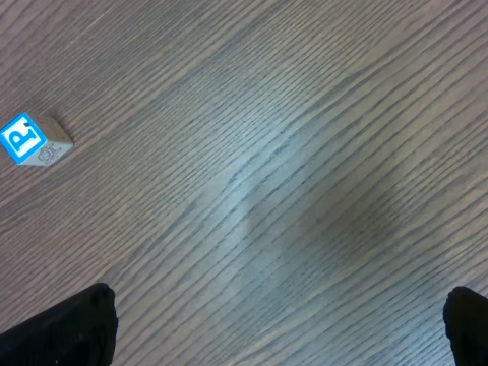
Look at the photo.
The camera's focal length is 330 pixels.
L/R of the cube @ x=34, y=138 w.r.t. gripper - left
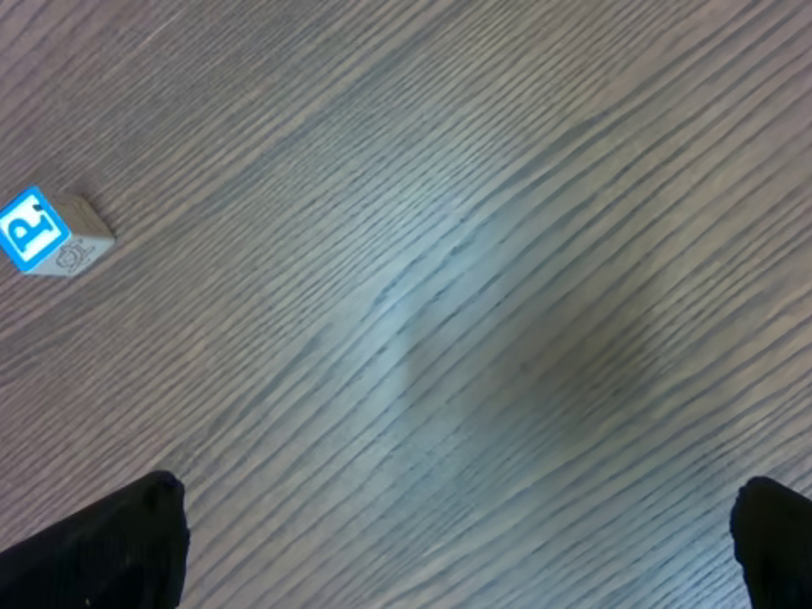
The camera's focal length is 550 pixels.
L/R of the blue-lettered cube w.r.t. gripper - left
